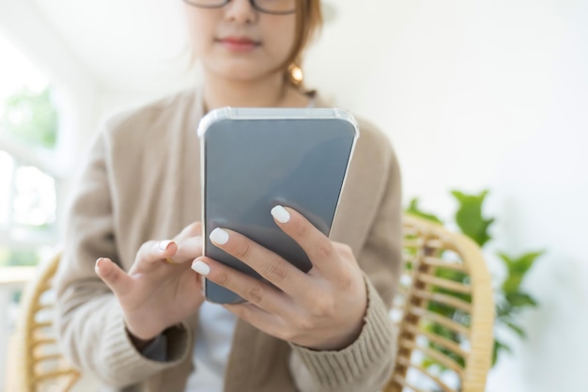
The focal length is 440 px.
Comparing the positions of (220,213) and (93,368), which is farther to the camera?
(93,368)

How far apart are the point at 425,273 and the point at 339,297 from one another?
39 cm

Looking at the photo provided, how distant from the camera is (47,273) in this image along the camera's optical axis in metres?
0.66

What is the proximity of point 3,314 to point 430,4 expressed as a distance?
5.98 ft

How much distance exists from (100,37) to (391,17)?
64.7 inches

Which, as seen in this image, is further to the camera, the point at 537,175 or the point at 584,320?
the point at 537,175

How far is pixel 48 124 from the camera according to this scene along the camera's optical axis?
294cm

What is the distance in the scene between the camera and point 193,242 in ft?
1.11

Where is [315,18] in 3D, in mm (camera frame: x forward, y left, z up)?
(593, -28, 239)

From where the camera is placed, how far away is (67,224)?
0.57m

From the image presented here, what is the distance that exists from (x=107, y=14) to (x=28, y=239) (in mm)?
1329

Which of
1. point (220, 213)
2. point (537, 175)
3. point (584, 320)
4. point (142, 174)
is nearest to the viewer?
point (220, 213)

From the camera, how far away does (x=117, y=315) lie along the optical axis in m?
0.44

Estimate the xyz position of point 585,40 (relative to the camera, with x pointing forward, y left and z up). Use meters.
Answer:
(0.87, -0.57, 0.31)

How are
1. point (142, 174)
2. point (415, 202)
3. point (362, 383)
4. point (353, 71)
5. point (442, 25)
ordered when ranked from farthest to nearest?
point (353, 71) → point (442, 25) → point (415, 202) → point (142, 174) → point (362, 383)

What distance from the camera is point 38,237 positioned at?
2.71 m

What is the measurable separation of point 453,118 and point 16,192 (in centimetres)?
224

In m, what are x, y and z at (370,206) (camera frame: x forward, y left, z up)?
(0.60, -0.10, -0.01)

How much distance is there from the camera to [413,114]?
193cm

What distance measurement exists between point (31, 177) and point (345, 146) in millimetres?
2885

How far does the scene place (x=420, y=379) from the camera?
1.36 m

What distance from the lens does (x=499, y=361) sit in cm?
110

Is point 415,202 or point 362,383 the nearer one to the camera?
point 362,383
